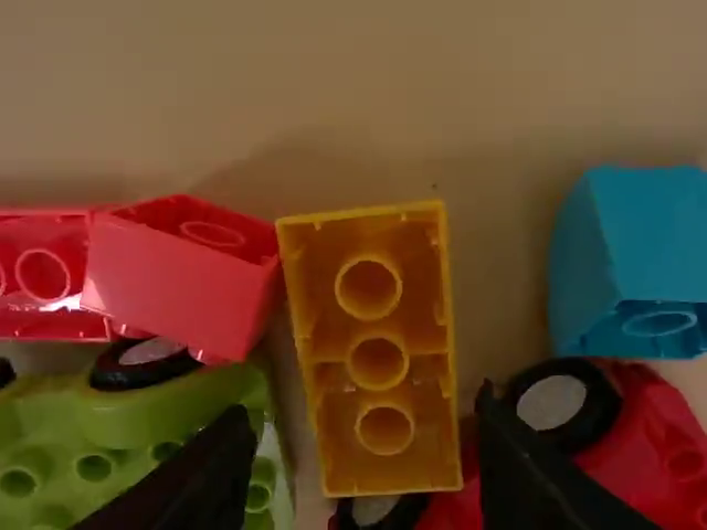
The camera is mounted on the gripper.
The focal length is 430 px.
**Question:** For this frame, decide whether the end effector is aligned with the yellow block at (381, 352) to within 3cm. Format: JSON
**Answer:** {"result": true}

**Question:** how much to move the arm left or right and up or down so it lines up with the red block at (183, 276)
(in centimeters) Format: JSON Positive means right and down.
**Answer:** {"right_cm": -3.3, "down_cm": -3.8}

**Question:** In the wrist-mounted camera's frame, is an up or a down shift needed to point at the light-blue block at (646, 261)? Format: JSON
**Answer:** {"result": "up"}

**Question:** So is the light-blue block at (646, 261) left of the fingers, or right of them? Format: JSON
**Answer:** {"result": "right"}

